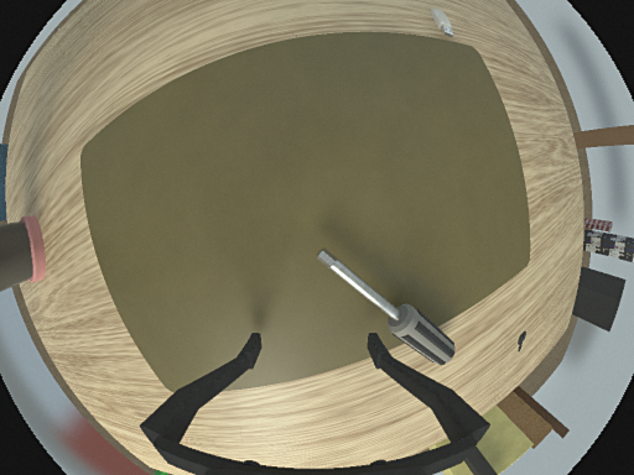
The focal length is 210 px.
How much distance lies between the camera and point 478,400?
201 millimetres

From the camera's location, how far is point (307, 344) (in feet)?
0.483

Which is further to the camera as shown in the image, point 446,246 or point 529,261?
point 529,261

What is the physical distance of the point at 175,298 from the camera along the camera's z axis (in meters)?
0.132

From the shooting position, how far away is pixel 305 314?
0.143 m

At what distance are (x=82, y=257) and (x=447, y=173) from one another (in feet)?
1.116

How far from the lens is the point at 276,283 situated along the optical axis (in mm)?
138

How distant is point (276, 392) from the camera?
0.155m

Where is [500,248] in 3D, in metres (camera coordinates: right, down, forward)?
(0.180, 0.010, 0.156)

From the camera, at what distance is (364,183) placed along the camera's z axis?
13.5 cm

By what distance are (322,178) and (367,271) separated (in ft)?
0.226

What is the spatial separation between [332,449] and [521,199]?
37.3 centimetres

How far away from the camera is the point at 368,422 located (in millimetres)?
174

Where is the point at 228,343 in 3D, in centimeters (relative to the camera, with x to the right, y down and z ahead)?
(-6.8, 8.1, 14.1)

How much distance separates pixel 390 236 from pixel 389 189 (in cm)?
3.2

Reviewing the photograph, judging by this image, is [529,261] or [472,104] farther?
[529,261]

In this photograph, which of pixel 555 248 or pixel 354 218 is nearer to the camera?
pixel 354 218
